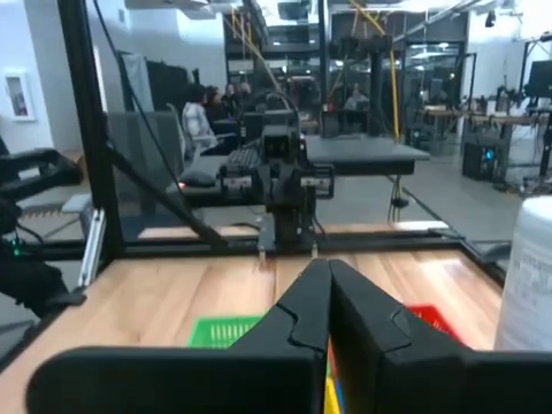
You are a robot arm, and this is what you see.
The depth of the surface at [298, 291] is eighty-one millimetres.
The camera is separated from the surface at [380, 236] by eight hundred twenty-five millimetres.
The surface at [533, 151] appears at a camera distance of four thousand six hundred forty millimetres.
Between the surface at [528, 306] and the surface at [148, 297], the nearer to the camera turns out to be the surface at [528, 306].
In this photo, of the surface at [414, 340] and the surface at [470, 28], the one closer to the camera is the surface at [414, 340].
